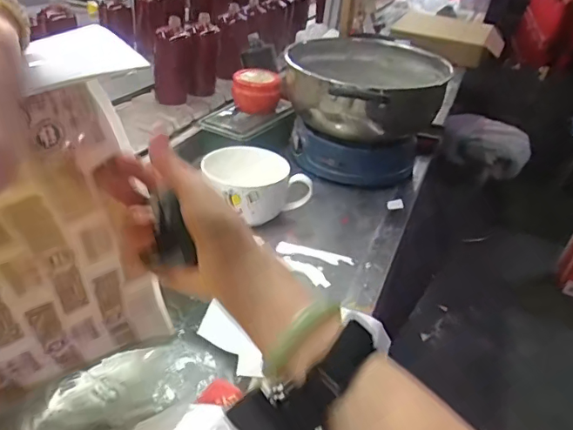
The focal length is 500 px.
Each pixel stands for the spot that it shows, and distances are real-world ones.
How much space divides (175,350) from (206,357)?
0.138 feet

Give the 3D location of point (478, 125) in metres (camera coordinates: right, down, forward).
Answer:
(0.833, -0.387, 2.164)

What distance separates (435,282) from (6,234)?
1.74 metres

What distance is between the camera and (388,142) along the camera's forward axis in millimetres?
991

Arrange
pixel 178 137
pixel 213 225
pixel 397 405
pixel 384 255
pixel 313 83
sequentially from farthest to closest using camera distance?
1. pixel 178 137
2. pixel 313 83
3. pixel 384 255
4. pixel 213 225
5. pixel 397 405

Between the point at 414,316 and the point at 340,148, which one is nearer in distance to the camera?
the point at 340,148

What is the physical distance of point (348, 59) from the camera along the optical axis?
1.11 m

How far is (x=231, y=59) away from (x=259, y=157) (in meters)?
0.62

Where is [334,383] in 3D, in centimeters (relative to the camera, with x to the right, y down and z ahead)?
(3.1, 11.0, 32.4)

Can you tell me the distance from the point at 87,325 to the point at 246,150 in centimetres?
42.8

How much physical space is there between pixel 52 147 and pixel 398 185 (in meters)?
0.78

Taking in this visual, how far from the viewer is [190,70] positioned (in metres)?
1.23

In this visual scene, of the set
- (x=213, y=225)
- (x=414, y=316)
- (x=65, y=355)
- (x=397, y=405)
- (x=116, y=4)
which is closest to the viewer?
(x=397, y=405)

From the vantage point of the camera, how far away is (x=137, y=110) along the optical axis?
1.16m

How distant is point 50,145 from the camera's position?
1.155 ft

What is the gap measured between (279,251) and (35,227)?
439 mm

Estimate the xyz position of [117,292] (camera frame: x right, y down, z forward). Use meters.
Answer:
(-0.186, 0.085, 0.547)

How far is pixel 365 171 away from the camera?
1002 millimetres

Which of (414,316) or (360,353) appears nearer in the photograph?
(360,353)

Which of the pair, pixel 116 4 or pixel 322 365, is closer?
pixel 322 365

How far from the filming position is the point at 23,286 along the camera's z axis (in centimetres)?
44.8

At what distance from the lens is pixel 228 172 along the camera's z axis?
811 millimetres

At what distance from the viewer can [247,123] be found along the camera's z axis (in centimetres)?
106.4
